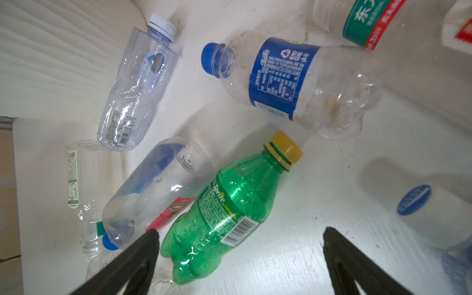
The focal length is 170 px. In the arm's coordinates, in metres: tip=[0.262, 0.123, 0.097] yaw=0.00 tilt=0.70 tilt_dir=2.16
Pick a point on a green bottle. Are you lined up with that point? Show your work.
Green bottle: pixel (230, 204)
Going straight down, the gripper lands at: (266, 214)
Gap right in the picture ≈ -0.026 m
Gap up in the picture ≈ 0.009 m
Picture right, in the arm's axes = (cos(yaw), sin(yaw)) = (cos(0.00), sin(0.00)) = (1.000, 0.000)
Picture up, in the arm's axes = (-sin(yaw), cos(yaw)) = (0.000, 1.000)
Move = gap right × picture right + gap up × picture up = -0.026 × (1.000, 0.000) + 0.009 × (0.000, 1.000) = (-0.026, 0.009) m
Target = tip + move = (0.262, 0.123) + (-0.026, 0.009) = (0.236, 0.132) m
Distance to move = √((-0.026)² + 0.009²) = 0.028 m
Lined up (within 0.02 m)? 0.028 ≥ 0.02, so no
